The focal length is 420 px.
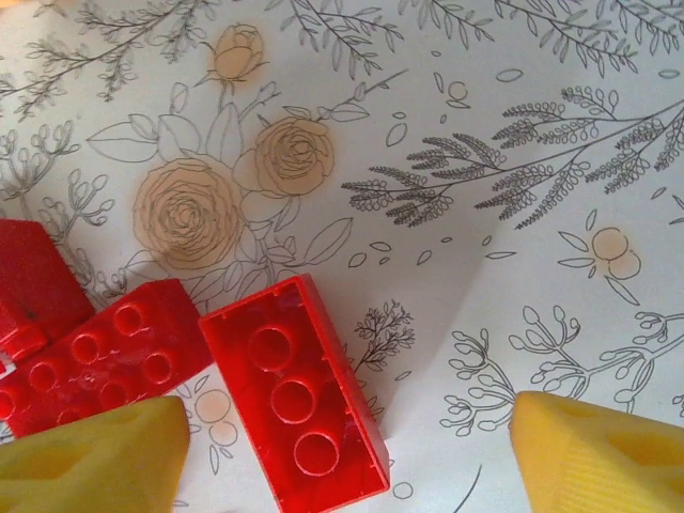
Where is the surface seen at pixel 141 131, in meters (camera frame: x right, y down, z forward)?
(-0.070, -0.043, 0.142)

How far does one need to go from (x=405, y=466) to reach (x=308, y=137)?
0.367ft

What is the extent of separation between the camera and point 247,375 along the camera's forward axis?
12.3 centimetres

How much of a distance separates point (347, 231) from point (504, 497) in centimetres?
9.9

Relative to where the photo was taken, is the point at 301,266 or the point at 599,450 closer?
the point at 599,450

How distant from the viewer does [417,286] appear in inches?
5.28

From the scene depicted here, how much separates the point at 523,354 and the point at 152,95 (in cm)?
15.0

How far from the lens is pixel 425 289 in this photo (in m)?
0.13

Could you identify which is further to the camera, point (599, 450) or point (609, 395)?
point (609, 395)

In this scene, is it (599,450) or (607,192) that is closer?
(599,450)

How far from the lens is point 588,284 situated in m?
0.13

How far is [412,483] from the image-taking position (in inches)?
5.29

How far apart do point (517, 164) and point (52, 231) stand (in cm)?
15.9

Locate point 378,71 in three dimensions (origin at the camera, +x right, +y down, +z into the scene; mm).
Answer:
(11, -60, 134)

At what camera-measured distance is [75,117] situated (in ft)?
0.47

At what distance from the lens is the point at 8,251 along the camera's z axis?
0.13m

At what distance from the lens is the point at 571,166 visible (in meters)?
0.13

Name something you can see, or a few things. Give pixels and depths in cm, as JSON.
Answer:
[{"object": "red brick", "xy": [291, 395], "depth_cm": 12.0}]
